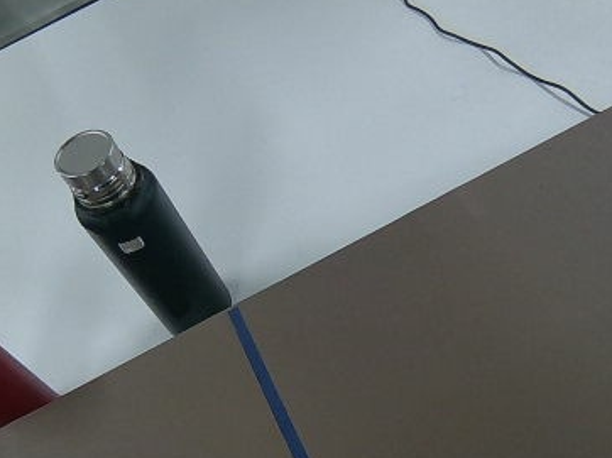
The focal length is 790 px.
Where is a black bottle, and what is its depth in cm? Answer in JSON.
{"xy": [124, 208], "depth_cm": 60.8}
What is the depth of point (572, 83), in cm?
82.8
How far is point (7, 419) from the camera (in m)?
0.673
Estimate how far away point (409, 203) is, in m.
0.793
